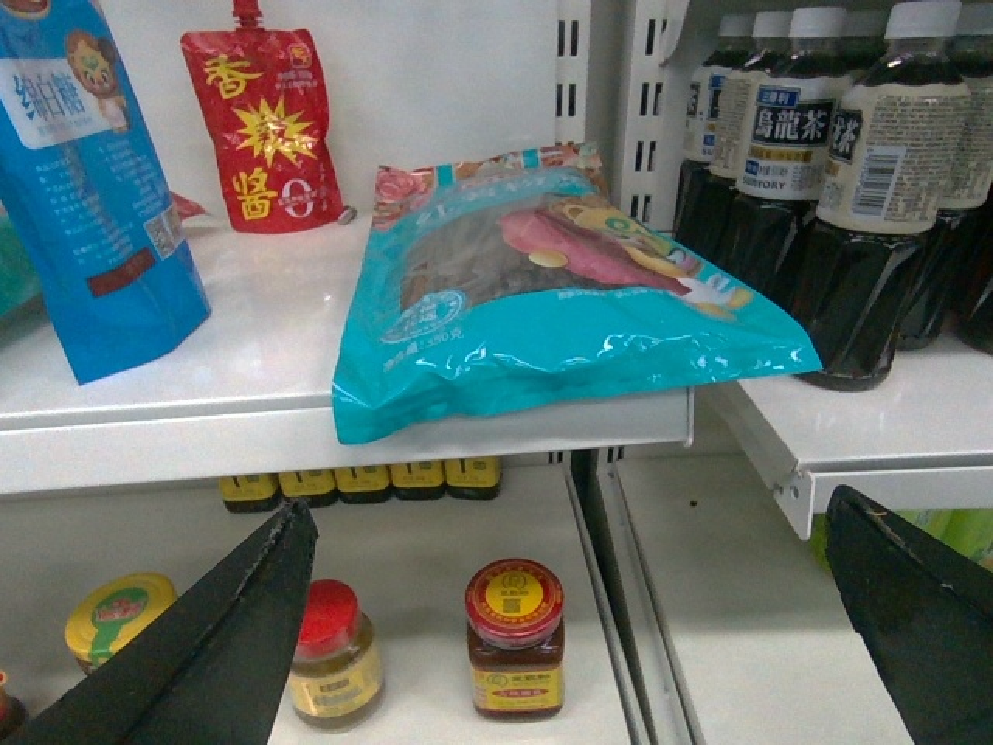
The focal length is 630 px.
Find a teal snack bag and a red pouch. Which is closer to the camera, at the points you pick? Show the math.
Teal snack bag: pixel (84, 193), depth: about 28.0 cm
Red pouch: pixel (256, 76), depth: about 48.0 cm
Compare the depths: 28.0 < 48.0
Closer: teal snack bag
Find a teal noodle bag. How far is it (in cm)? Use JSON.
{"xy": [512, 294], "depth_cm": 28.8}
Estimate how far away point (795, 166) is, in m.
0.40
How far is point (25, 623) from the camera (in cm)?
56.4
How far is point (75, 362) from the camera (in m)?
0.30
